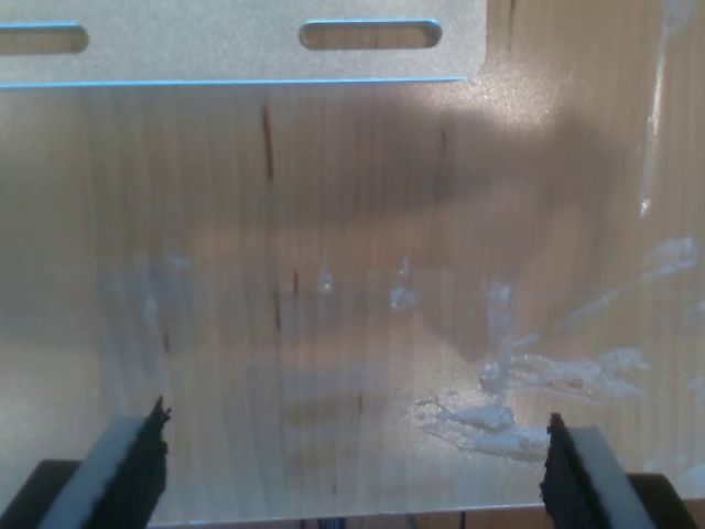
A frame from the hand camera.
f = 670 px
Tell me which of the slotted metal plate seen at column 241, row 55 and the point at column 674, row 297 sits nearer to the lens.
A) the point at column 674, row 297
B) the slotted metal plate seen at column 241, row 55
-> B
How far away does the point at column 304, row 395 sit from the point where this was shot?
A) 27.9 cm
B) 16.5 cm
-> B
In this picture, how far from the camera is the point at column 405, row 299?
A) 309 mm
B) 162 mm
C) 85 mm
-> B
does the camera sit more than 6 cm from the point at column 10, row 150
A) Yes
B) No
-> A
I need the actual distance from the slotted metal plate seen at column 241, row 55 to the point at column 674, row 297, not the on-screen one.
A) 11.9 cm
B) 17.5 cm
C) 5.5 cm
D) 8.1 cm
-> A
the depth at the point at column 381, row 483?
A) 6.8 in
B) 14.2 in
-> A
